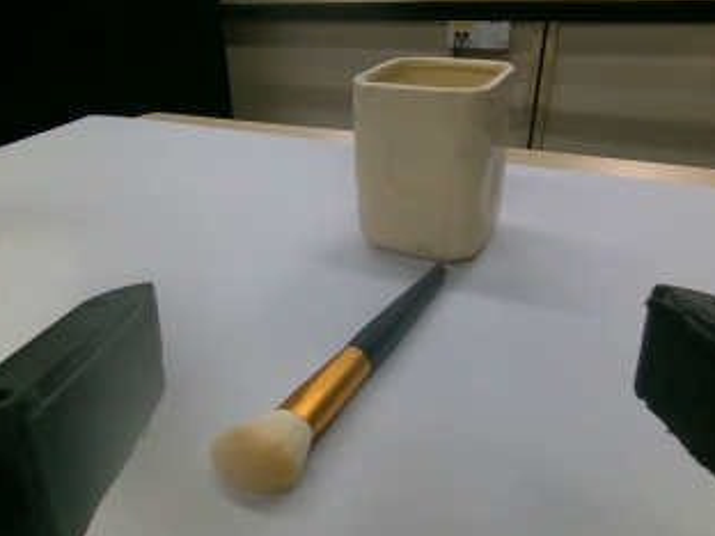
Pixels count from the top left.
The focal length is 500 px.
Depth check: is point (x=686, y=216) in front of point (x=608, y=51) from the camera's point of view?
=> yep
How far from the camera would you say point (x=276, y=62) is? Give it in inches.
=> 66.4 inches
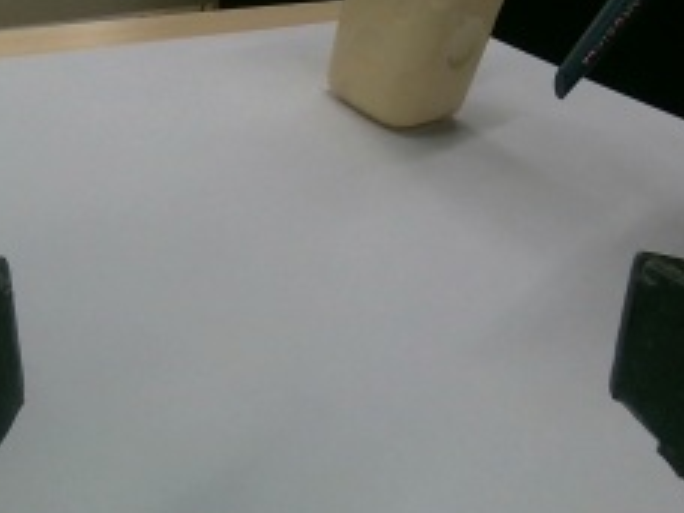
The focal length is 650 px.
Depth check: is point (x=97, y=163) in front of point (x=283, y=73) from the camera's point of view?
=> yep
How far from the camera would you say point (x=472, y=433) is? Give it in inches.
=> 10.0 inches
